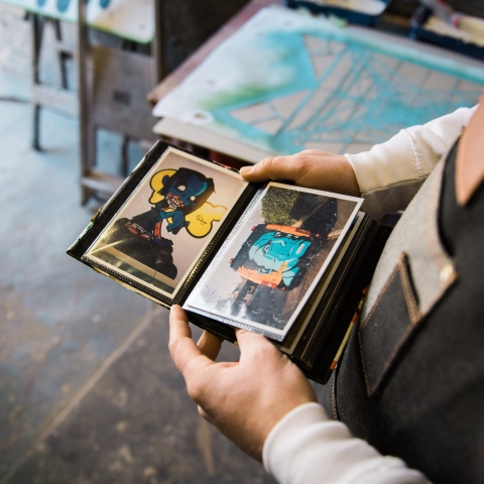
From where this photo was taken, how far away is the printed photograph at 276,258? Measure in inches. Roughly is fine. Maybe 22 in.
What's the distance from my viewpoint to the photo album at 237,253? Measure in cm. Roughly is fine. 56 cm or so.
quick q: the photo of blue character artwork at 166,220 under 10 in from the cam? No.
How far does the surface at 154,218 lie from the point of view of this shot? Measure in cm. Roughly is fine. 60 cm or so.
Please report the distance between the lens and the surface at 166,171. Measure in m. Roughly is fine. It's 0.63 m away.
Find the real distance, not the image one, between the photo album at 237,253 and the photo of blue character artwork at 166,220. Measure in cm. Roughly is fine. Just about 8 cm.
